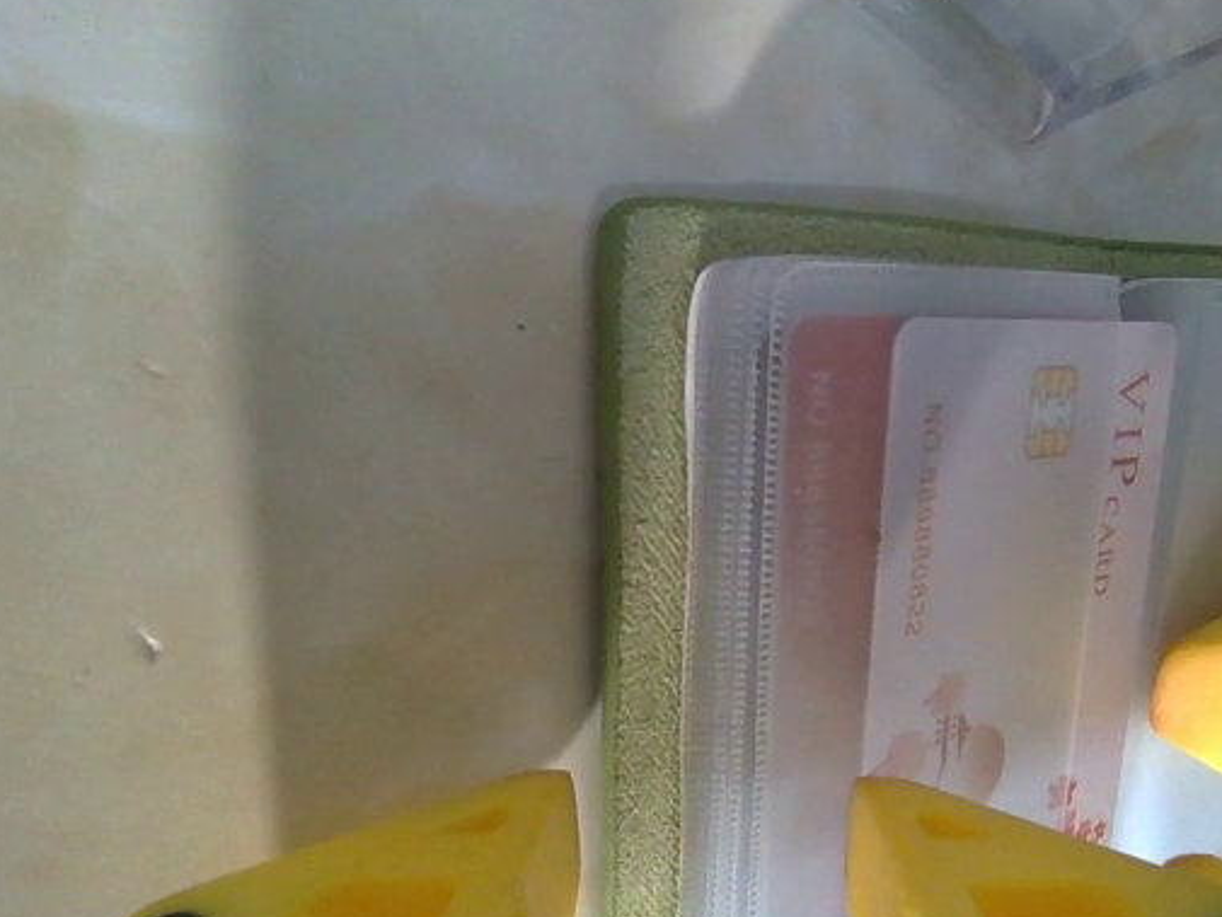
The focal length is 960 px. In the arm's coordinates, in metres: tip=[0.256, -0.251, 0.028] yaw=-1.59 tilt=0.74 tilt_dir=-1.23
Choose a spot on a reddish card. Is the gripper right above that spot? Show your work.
Reddish card: pixel (836, 456)
Spot straight below the gripper: (664, 789)
Error right in the image ~ 0.017 m
Error up in the image ~ 0.034 m
Image right, in the arm's axes = (cos(yaw), sin(yaw)) = (cos(-1.59), sin(-1.59)) = (-0.019, -1.000)
Image up, in the arm's axes = (-sin(yaw), cos(yaw)) = (1.000, -0.019)
Move = error right * image right + error up * image up = 0.017 * (-0.019, -1.000) + 0.034 * (1.000, -0.019) = (0.034, -0.018) m
Target = tip + move = (0.256, -0.251) + (0.034, -0.018) = (0.290, -0.269) m
Distance to move = sqrt(0.034**2 + (-0.018)**2) = 0.038 m
Lined up (within 0.02 m)? 0.038 >= 0.02, so no
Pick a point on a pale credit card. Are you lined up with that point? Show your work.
Pale credit card: pixel (1012, 543)
Spot straight below the gripper: (664, 789)
Error right in the image ~ 0.047 m
Error up in the image ~ 0.021 m
Image right, in the arm's axes = (cos(yaw), sin(yaw)) = (cos(-1.59), sin(-1.59)) = (-0.019, -1.000)
Image up, in the arm's axes = (-sin(yaw), cos(yaw)) = (1.000, -0.019)
Move = error right * image right + error up * image up = 0.047 * (-0.019, -1.000) + 0.021 * (1.000, -0.019) = (0.020, -0.047) m
Target = tip + move = (0.256, -0.251) + (0.020, -0.047) = (0.276, -0.298) m
Distance to move = sqrt(0.020**2 + (-0.047)**2) = 0.051 m
Lined up (within 0.02 m)? 0.051 >= 0.02, so no
